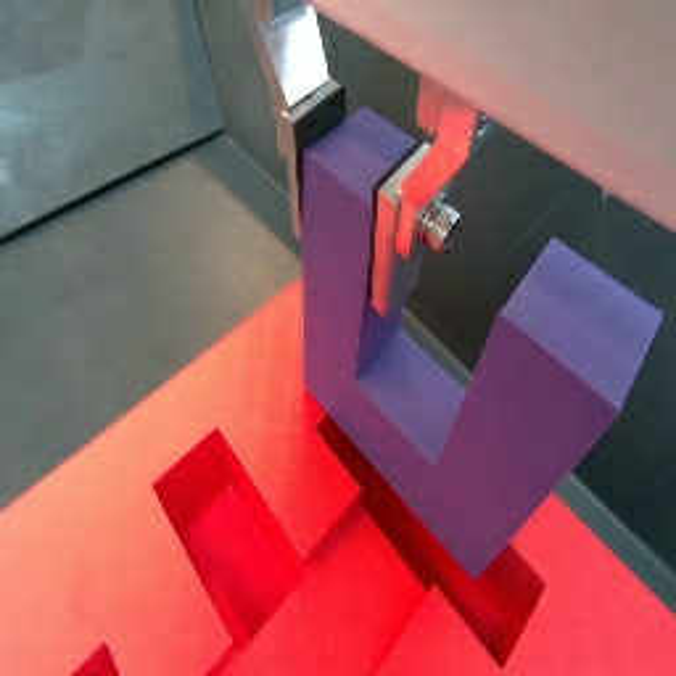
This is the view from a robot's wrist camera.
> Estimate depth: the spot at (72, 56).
Its depth is about 349 mm.
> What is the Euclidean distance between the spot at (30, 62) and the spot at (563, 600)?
452 mm or so.
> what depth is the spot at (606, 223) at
It's about 210 mm away.
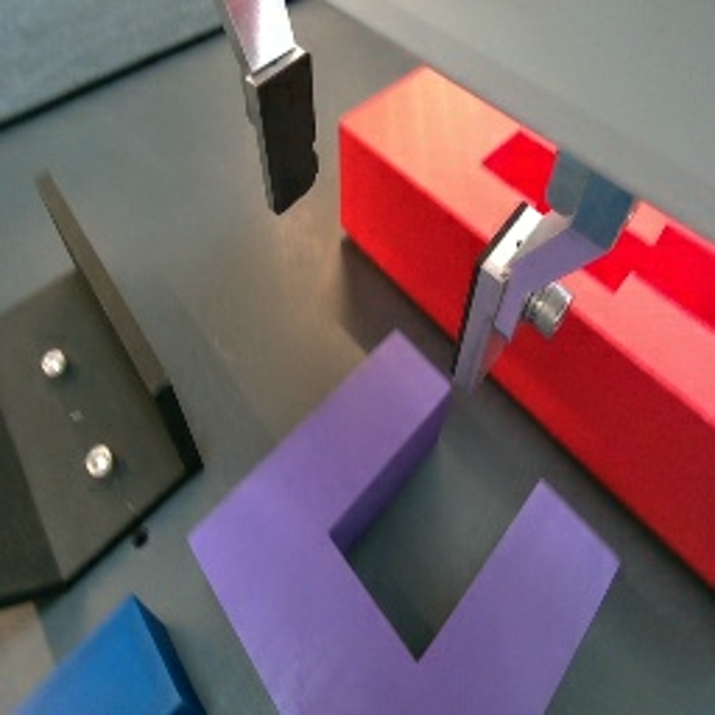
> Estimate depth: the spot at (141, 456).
Its depth is about 180 mm.
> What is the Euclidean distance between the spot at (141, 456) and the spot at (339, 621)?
101 mm or so.
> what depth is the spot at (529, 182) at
It's about 221 mm away.
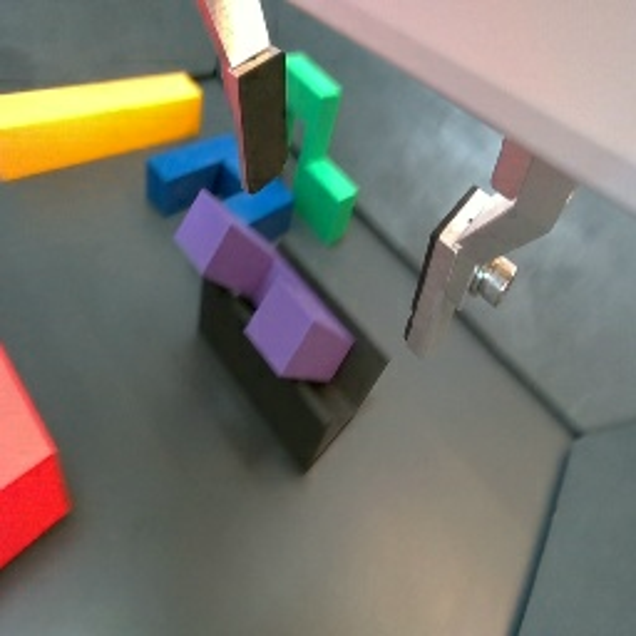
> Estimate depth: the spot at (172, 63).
Its depth is about 487 mm.
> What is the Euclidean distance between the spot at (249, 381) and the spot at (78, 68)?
342 mm or so.
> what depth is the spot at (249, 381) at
It's about 274 mm away.
